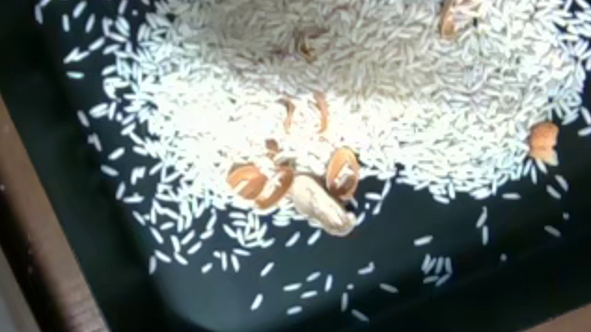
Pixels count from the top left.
Depth of the point at [323, 226] from the viewer (centimetres)?
22.6 cm
the camera and the point at [92, 273] less than 40 cm apart?
Yes
What's the distance to the point at [463, 275] from the camera position (centimetres)?
23.0 cm
Quick one: depth of the point at [424, 131] (centimetres)?
22.6 cm
Determine whether the point at [94, 325] is positioned at a distance of less than 37 cm from the camera.
Yes
Could you estimate how far the point at [204, 68] is from the camera (centimetres)?
22.2 cm
From this vantage point, how far off is the point at [575, 88] (centimetres)?
23.0 cm
